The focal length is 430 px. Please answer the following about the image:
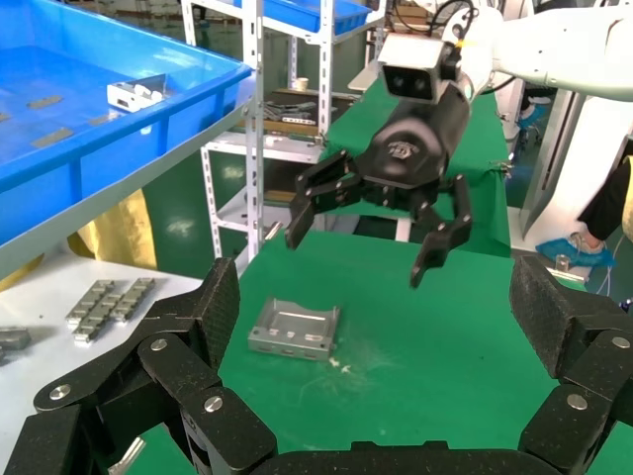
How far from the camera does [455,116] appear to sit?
0.350 m

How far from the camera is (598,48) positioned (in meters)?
0.414

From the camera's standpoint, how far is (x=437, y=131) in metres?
0.325

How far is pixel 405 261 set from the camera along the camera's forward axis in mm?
728

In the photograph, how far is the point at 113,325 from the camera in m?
0.659

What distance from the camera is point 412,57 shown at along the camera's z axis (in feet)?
0.977

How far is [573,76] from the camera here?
0.432m

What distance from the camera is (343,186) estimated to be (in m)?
0.348
